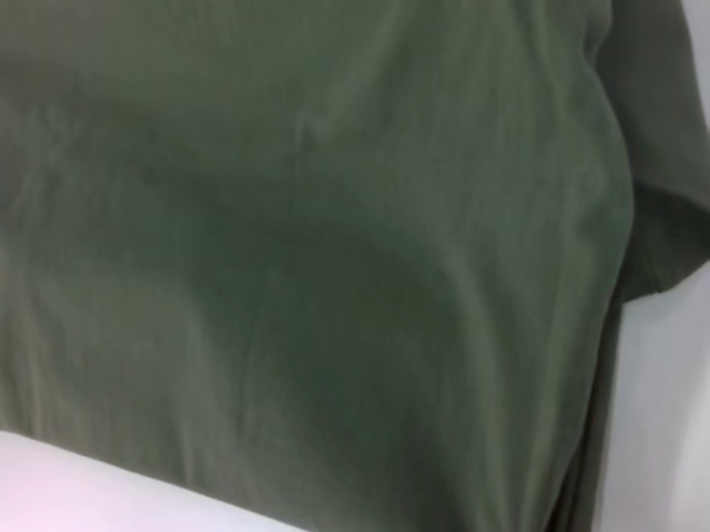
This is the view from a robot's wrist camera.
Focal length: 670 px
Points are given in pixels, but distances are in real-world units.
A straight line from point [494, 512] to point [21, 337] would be 23 cm long.
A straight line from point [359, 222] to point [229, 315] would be 6 cm long.
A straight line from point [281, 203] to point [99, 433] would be 13 cm long.
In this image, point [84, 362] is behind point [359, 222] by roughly 5 cm.
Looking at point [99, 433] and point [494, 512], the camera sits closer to point [494, 512].
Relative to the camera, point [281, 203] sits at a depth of 26 cm.
